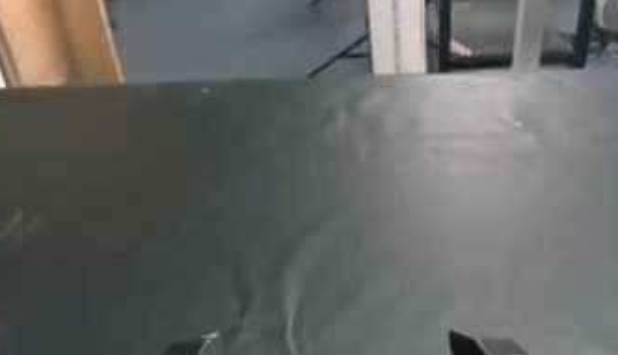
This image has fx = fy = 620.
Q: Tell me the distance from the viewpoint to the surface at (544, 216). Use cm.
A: 38.7 cm.
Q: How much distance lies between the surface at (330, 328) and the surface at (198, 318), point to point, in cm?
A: 7.5 cm.
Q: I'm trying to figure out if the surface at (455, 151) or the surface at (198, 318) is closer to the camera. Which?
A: The surface at (198, 318).
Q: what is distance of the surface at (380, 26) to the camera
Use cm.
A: 126.2 cm.
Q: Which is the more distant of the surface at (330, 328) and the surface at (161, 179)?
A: The surface at (161, 179).
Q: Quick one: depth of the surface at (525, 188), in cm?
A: 41.3 cm.
